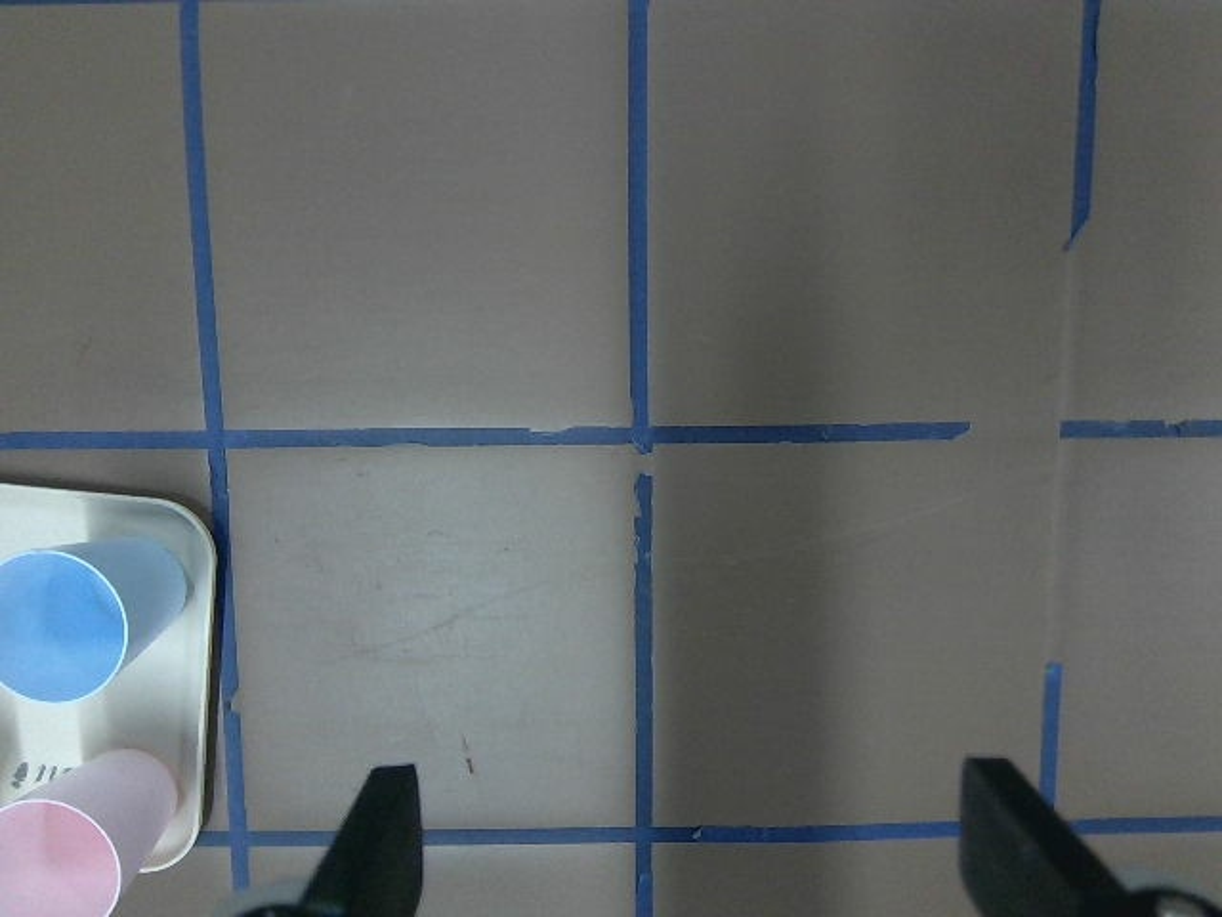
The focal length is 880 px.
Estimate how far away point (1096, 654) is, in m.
0.518
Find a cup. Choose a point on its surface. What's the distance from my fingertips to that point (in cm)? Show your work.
Where the fingertips would meet: pixel (684, 779), depth ≈ 16.0 cm
Cup: pixel (86, 606), depth ≈ 48.6 cm
Ahead = object depth - fingertip depth = 48.6 - 16.0 = 32.6 cm
Right of the fingertips ≈ -30.6 cm
Down from the fingertips ≈ 2.4 cm
Straight-line distance = √(ahead² + right² + down²) = √(32.6² + (-30.6)² + 2.4²) = 44.8 cm
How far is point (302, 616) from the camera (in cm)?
51.0
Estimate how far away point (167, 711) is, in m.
0.511
